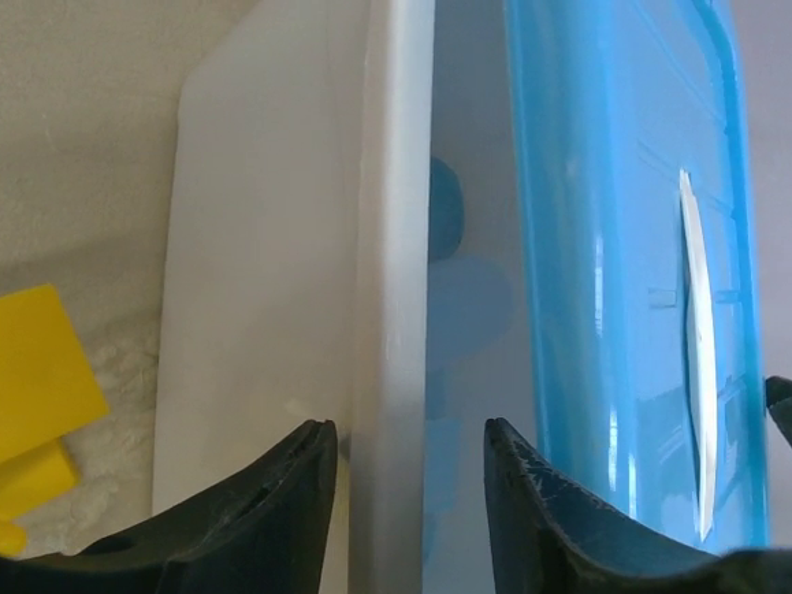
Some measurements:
Q: Where is the blue lid left-right relative to the gripper fingers, and how far, in cm? Leave out the unit. Use signs: + is left.
A: -6.0
Q: what's the forward distance to the blue lid from the fingertips along the gripper's pointing direction
Measure in cm. Leave out the unit.
A: 8.3
